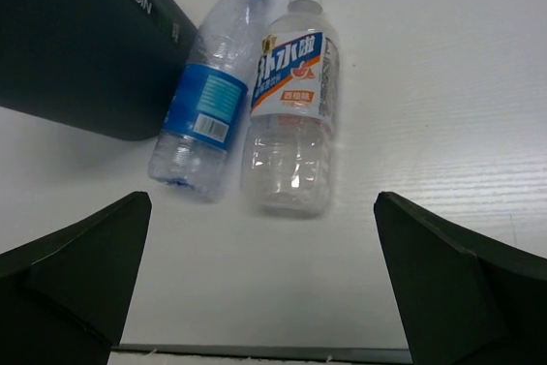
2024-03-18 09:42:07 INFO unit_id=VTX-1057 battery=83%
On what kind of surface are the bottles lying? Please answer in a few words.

A flat, whitish surface

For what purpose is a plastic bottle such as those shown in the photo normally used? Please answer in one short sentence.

It is normally used to hold a drink.

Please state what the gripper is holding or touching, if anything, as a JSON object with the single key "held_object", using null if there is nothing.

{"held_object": null}

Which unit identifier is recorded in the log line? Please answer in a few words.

VTX-1057

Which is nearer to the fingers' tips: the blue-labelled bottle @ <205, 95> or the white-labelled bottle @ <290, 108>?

white-labelled bottle

